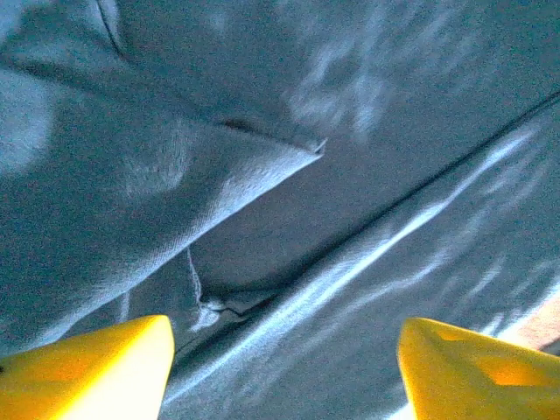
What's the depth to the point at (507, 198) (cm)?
18.3 centimeters
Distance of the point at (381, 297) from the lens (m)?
0.172 meters
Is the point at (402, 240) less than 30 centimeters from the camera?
Yes
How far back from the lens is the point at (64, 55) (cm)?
10.7 centimeters
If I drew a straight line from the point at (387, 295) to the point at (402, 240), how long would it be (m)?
0.030 meters
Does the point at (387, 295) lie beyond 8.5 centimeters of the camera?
Yes
